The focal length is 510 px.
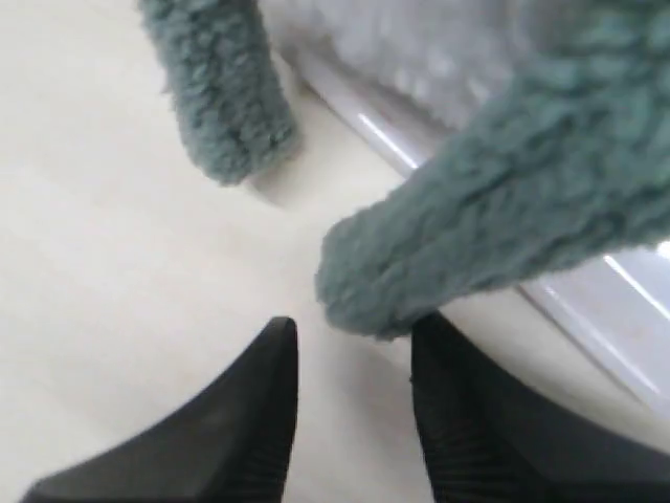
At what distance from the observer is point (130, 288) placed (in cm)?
17.4

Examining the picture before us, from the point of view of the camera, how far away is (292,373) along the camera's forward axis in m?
0.110

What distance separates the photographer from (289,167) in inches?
6.28

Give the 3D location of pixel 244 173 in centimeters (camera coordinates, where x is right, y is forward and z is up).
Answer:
(-2.4, 13.9, 1.5)

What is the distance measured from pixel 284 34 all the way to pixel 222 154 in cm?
5.2

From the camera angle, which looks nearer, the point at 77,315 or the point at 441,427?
the point at 441,427

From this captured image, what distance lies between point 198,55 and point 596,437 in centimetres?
9.9

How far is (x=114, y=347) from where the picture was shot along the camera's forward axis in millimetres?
175

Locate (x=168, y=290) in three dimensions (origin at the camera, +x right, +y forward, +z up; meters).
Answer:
(-0.055, 0.170, -0.020)

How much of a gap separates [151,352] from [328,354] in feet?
0.200

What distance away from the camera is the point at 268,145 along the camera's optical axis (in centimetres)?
13.9

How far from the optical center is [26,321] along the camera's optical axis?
184mm

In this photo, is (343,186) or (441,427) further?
(343,186)

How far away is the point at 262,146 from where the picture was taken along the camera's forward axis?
137 mm

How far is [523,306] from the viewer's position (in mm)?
140

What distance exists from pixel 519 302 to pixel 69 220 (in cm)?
15.0

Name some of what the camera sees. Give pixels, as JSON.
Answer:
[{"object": "green scarf", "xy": [492, 210]}]

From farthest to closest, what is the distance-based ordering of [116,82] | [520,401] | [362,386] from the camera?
[116,82], [362,386], [520,401]
